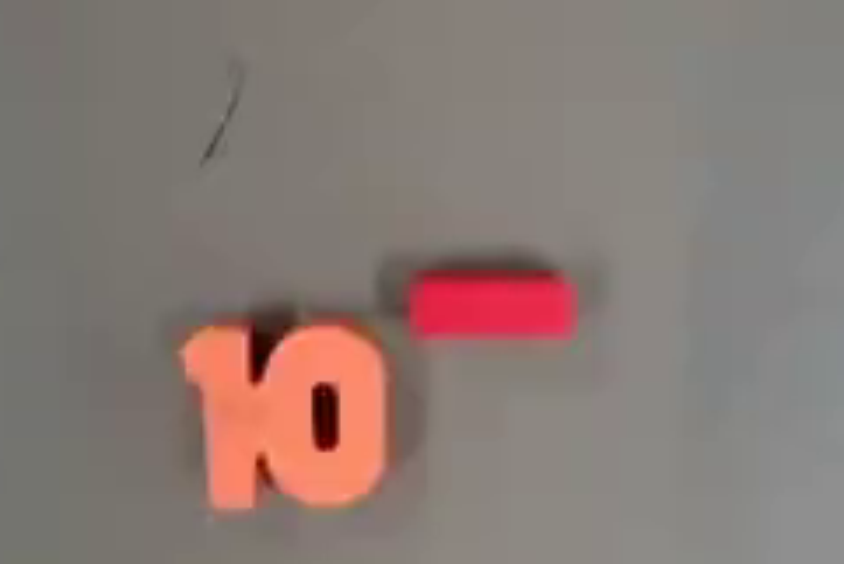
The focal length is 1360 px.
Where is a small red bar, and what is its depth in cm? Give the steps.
Location: (492, 306)
Opposite edges: (411, 304), (576, 304)
Apparent size = 576 - 411 = 165 px
True size ≈ 3.2 cm
Distance = focal length * true size / apparent size = 1360 * 3.2 / 165 = 26.4 cm
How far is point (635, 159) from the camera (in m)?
0.27
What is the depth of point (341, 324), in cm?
27.2
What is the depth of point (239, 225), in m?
0.27
